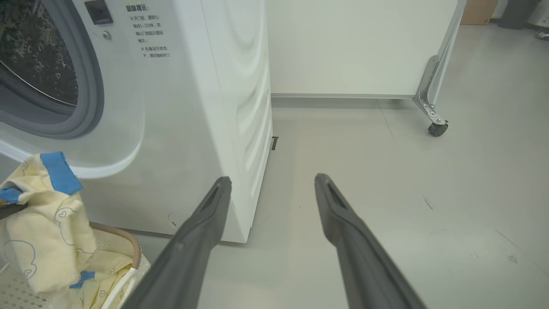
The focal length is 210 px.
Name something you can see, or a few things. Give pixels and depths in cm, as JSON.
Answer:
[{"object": "white washing machine", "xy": [193, 94], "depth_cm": 22.4}, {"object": "basket", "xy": [124, 245], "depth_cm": 37.5}]

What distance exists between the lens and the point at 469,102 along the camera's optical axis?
893mm

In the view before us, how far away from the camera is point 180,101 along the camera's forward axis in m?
0.232

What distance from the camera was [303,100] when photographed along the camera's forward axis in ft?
3.240

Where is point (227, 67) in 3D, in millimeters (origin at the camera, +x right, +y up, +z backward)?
(-61, 117, -287)

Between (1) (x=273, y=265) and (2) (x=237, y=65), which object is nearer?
(2) (x=237, y=65)

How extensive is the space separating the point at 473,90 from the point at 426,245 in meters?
0.944

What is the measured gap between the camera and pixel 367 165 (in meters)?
0.653

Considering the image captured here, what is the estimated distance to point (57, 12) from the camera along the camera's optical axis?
0.647 feet

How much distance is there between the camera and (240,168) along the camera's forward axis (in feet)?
1.225

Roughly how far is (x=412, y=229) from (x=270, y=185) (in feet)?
1.195

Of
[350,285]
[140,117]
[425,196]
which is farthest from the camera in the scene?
[425,196]

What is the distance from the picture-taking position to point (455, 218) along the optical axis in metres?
0.500

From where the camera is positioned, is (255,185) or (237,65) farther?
(255,185)

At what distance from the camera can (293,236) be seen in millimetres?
493

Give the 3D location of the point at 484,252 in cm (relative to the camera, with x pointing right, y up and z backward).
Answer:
(45.2, -21.1, -43.3)

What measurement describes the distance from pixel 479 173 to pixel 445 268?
0.355 m

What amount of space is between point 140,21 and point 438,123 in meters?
0.859
